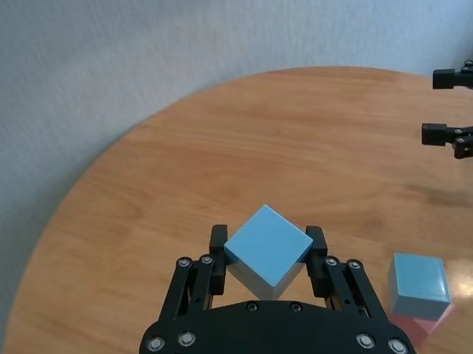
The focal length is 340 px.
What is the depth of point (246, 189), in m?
0.369
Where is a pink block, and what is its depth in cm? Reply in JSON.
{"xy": [418, 328], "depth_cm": 22.5}
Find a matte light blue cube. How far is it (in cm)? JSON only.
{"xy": [268, 249], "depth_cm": 15.7}
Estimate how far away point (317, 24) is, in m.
0.657
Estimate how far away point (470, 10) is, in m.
1.185
